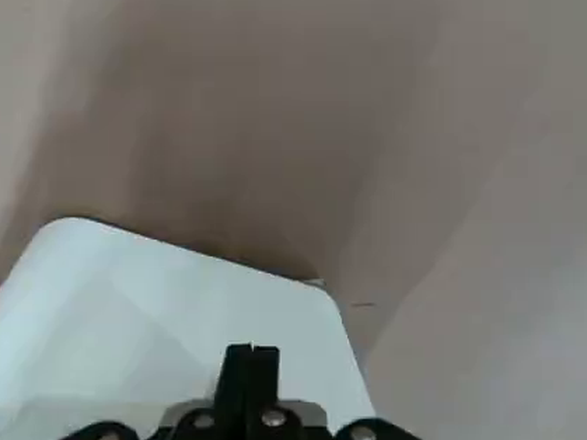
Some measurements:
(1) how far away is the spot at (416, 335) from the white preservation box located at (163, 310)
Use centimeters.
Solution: Approx. 13.7 centimeters.
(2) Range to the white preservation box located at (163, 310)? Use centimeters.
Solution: Approx. 18.2 centimeters.
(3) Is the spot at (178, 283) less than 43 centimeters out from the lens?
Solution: Yes.
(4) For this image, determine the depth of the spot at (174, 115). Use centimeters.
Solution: Approx. 19.5 centimeters.
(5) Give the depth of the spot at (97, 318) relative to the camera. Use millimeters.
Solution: Approx. 167 millimeters.
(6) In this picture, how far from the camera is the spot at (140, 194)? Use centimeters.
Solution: Approx. 21.1 centimeters.
